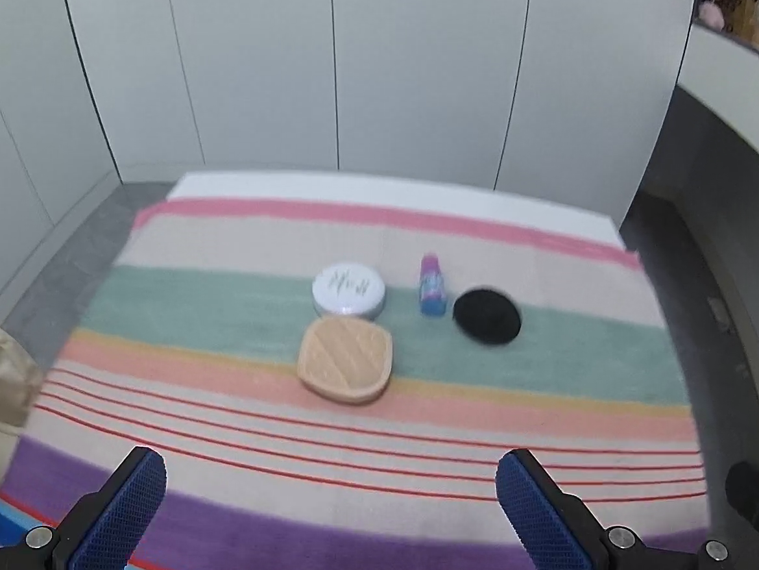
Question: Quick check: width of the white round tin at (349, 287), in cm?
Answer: Around 5.7 centimeters

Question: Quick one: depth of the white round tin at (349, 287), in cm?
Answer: Around 30.3 centimeters

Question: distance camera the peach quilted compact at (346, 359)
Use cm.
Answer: Around 26.4 centimeters

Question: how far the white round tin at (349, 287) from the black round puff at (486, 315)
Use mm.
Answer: Around 108 millimeters

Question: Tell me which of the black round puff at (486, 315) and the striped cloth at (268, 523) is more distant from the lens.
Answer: The black round puff

